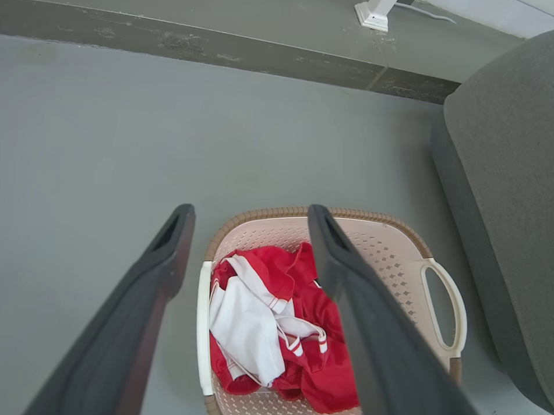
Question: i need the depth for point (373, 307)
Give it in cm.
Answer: 6.8

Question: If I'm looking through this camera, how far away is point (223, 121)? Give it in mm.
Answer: 503

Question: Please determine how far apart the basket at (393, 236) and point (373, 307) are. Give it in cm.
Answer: 34.2

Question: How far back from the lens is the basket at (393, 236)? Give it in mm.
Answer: 386

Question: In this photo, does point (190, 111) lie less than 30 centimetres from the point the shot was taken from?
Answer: no

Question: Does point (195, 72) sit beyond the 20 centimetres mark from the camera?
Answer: yes

